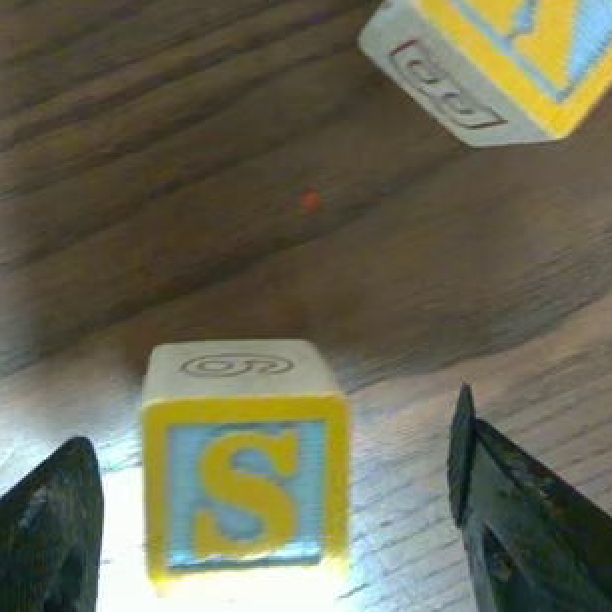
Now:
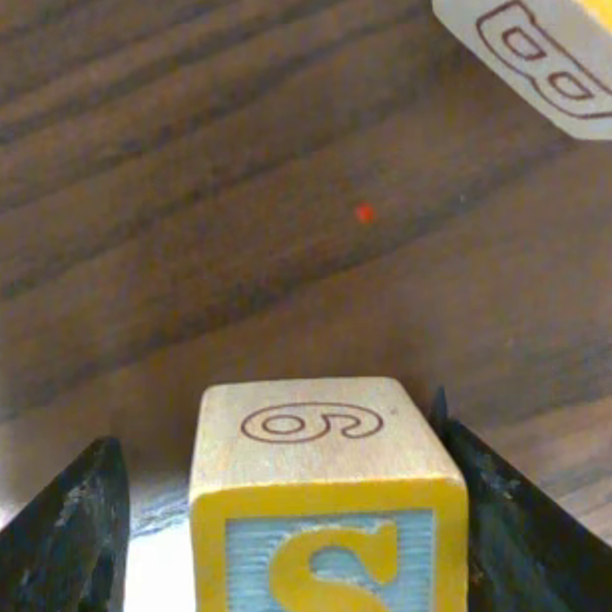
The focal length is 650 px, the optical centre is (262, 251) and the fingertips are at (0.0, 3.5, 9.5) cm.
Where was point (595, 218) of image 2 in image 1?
[489, 207]
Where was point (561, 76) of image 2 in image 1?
[450, 96]
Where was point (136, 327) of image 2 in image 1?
[125, 292]
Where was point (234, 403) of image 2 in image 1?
[178, 354]
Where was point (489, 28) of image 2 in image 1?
[398, 60]
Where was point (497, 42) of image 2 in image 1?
[405, 70]
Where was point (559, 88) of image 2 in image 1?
[451, 105]
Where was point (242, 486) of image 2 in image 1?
[177, 399]
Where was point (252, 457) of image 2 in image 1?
[188, 384]
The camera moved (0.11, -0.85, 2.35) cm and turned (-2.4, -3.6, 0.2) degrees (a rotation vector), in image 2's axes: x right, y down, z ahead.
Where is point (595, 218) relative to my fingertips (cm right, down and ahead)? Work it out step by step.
Same point in image 1: (489, 207)
Lens distortion: small
Without the rotation = (489, 207) rotated by (2.4, 3.6, -0.2) degrees = (537, 177)
Shift in x = 537 - 595 = -58 px
Pixels from centre = 537 - 262 = 275 px
Depth = (focal length × move right - pixels from centre × move ahead) / shift = (650 × 0.11 - 275 × 2.35) / (-58) = (71.5 - 646.25) / (-58) = -574.75 / (-58) = 9.9 cm
Right of the camera = (x - centre x) × depth / focal length = (595 - 262) × 9.9 / 650 = 5.1 cm
Down from the camera = (y - centre y) × depth / focal length = (218 - 251) × 9.9 / 650 = -0.5 cm
Offset = (right, down, depth) - fingertips = (5.1, -0.5, 9.9) - (0.0, 3.5, 9.5) = (5.1, -4.0, 0.4) cm
Between the fingers? no
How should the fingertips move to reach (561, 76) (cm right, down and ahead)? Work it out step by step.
Same point in image 1: (450, 96)
Lens distortion: small
Without the rotation = (450, 96) rotated by (2.4, 3.6, -0.2) degrees = (497, 63)
Shift in x = 497 - 561 = -64 px
Pixels from centre = 497 - 262 = 235 px
Depth = (focal length × move right - pixels from centre × move ahead) / shift = (650 × 0.11 - 235 × 2.35) / (-64) = (71.5 - 552.25) / (-64) = -480.75 / (-64) = 7.5 cm
Right of the camera = (x - centre x) × depth / focal length = (561 - 262) × 7.5 / 650 = 3.5 cm
Down from the camera = (y - centre y) × depth / focal length = (76 - 251) × 7.5 / 650 = -2.0 cm
Offset = (right, down, depth) - fingertips = (3.5, -2.0, 7.5) - (0.0, 3.5, 9.5) = (3.5, -5.5, -2.0) cm
Between the fingers? no
